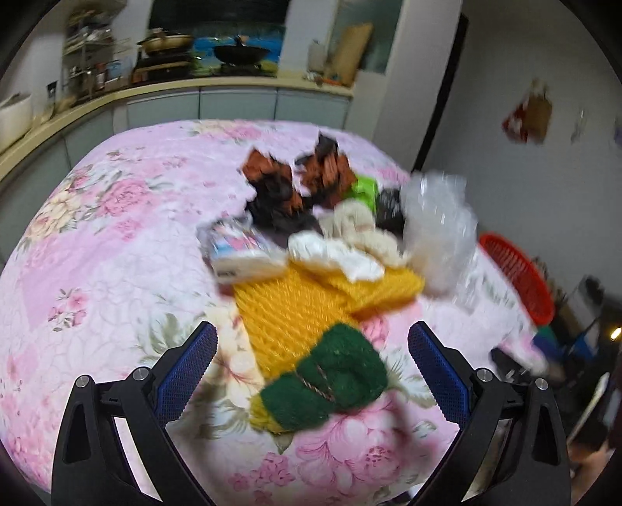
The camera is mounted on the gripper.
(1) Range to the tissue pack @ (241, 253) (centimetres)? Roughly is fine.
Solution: 15
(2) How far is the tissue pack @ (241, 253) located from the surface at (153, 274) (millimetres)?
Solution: 83
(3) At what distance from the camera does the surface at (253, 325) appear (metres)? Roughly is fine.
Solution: 0.14
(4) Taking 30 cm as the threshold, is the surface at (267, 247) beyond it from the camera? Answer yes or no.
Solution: no
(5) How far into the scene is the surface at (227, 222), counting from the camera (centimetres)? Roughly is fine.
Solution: 16
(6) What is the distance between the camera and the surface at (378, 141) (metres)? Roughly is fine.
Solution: 0.98
